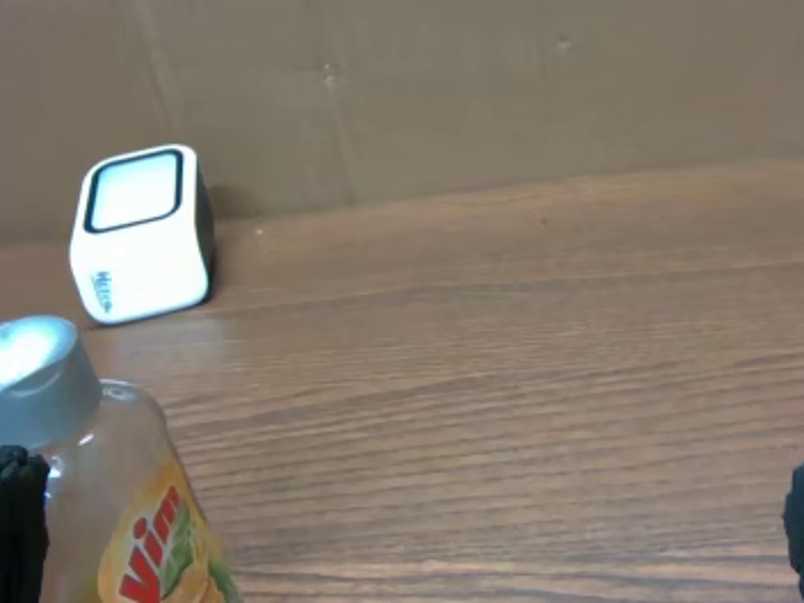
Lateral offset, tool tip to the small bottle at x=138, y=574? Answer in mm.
left: 86 mm
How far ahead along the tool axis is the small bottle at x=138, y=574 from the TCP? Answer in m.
0.078 m
